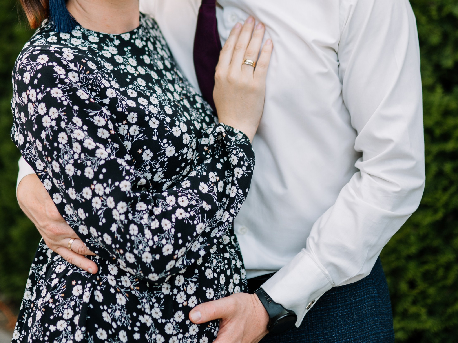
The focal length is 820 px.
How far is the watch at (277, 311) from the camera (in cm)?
114.0
